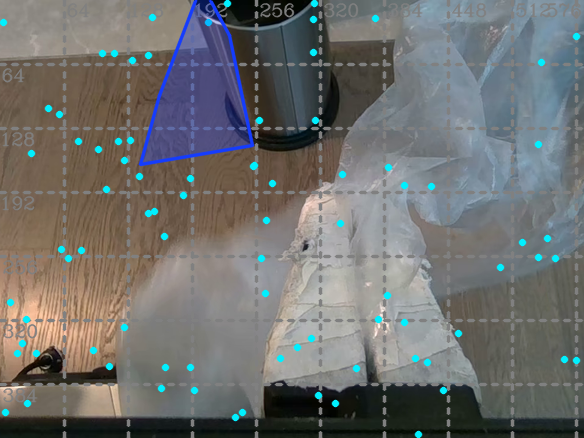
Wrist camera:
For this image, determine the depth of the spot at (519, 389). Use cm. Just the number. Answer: 61.1
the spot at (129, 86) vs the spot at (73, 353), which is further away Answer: spot at (129, 86)
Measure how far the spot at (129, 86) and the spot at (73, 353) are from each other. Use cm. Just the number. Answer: 54.6
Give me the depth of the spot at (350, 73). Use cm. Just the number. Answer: 82.8
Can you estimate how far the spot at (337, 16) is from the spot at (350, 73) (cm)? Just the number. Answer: 15.7
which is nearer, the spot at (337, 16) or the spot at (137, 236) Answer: spot at (137, 236)
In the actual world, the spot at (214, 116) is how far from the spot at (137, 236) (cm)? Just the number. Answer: 28.6
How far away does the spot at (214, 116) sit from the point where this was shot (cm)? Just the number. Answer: 82.1
